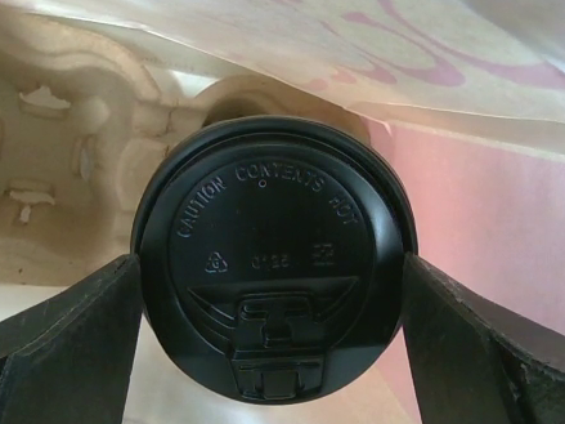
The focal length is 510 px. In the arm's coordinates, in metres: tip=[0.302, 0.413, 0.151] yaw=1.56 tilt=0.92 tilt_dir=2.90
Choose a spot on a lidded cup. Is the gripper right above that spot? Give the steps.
Lidded cup: at (273, 232)
Spot straight below the gripper: (271, 267)
Offset right in the picture ≈ 0.000 m
Offset up in the picture ≈ 0.010 m
Picture right, in the arm's axes = (cos(yaw), sin(yaw)) = (cos(1.56), sin(1.56)) = (0.011, 1.000)
Picture up, in the arm's axes = (-sin(yaw), cos(yaw)) = (-1.000, 0.011)
Move = offset right * picture right + offset up * picture up = 0.000 * (0.011, 1.000) + 0.010 * (-1.000, 0.011) = (-0.010, 0.000) m
New position = tip + move = (0.302, 0.413) + (-0.010, 0.000) = (0.292, 0.413) m
Length of the move = sqrt((-0.010)^2 + 0.000^2) = 0.010 m
Lined up (within 0.02 m)? 0.010 < 0.02, so yes
